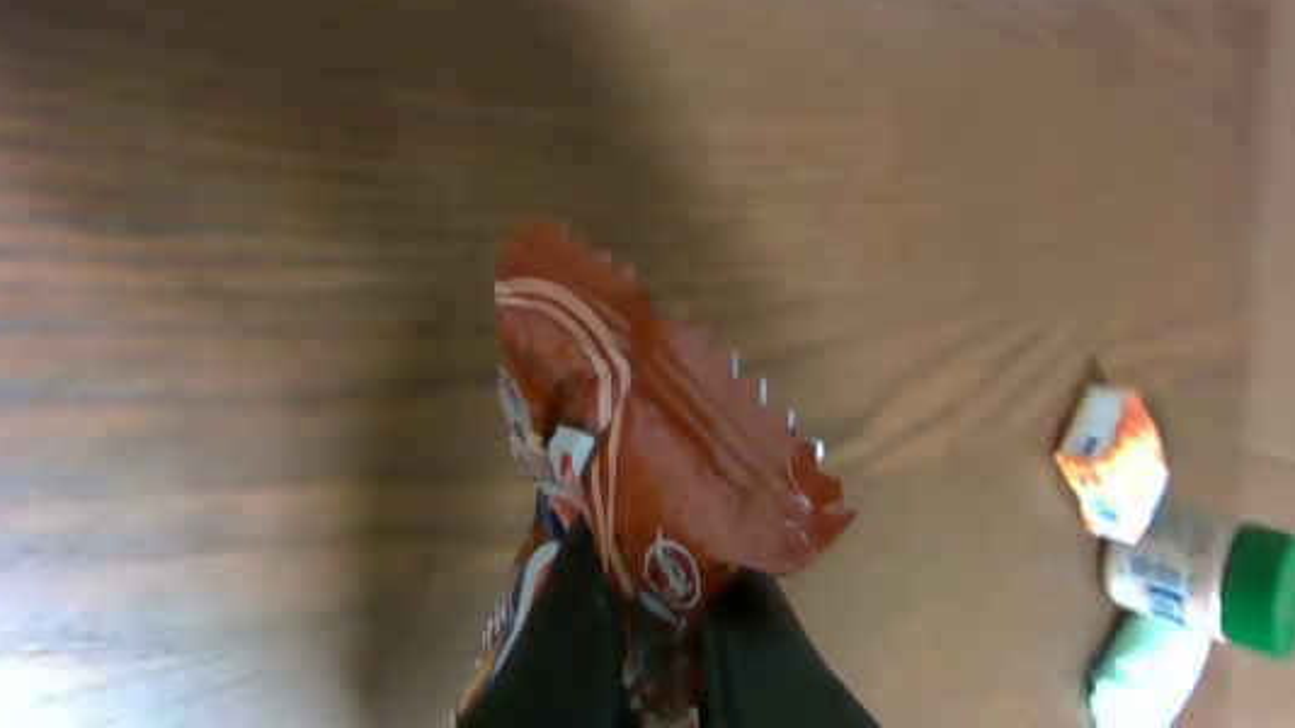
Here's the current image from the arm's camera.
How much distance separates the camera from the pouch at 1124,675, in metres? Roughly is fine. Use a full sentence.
From the viewpoint of this photo, the pouch at 1124,675 is 0.47 metres away.
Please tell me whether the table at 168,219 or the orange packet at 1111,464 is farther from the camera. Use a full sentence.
Of the pair the table at 168,219 and the orange packet at 1111,464, the one farther out is the orange packet.
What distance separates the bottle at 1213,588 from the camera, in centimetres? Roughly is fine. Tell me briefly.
The bottle at 1213,588 is at a depth of 42 centimetres.
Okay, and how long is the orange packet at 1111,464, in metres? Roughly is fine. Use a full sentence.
Measured along its longest side, the orange packet at 1111,464 is about 0.08 metres.
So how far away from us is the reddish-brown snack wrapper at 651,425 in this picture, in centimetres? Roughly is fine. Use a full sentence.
The reddish-brown snack wrapper at 651,425 sits 8 centimetres from the camera.
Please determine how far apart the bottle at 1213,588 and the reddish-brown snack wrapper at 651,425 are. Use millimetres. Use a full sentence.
The bottle at 1213,588 and the reddish-brown snack wrapper at 651,425 are 481 millimetres apart.
